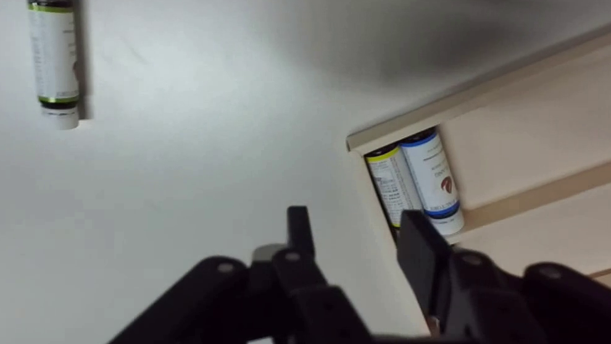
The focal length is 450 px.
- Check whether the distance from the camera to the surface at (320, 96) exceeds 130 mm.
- yes
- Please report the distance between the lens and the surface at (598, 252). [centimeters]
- 35.3 cm
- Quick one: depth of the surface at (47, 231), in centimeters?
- 33.3 cm
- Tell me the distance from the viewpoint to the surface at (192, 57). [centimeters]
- 28.6 cm
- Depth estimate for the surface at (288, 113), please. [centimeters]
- 30.3 cm
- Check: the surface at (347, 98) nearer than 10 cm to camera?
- no
